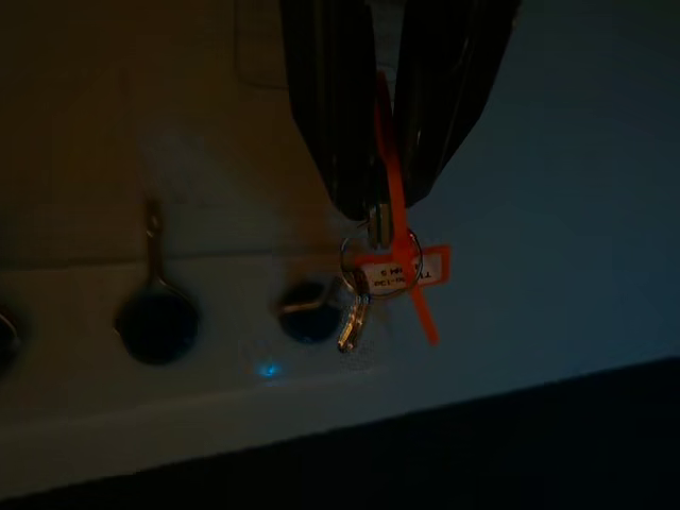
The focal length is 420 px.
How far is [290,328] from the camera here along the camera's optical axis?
140 mm

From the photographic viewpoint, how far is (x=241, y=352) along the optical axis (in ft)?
0.45

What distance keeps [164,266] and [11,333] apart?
43 mm

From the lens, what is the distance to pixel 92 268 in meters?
0.12

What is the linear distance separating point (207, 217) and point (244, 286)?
25 mm

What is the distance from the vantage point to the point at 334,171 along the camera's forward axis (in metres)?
0.09

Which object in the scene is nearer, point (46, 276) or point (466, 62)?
point (466, 62)

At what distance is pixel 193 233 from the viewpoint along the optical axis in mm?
133

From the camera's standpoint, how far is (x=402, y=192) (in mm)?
89

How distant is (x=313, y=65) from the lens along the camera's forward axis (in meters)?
0.07

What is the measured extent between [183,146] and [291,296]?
5.9cm

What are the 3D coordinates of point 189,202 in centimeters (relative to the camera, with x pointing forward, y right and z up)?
(13.2, -4.7, 1.9)

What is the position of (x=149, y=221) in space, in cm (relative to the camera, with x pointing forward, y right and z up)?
(12.9, -5.9, 1.3)

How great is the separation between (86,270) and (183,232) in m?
0.03

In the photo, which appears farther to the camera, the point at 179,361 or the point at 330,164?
the point at 179,361

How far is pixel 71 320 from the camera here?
0.12 meters
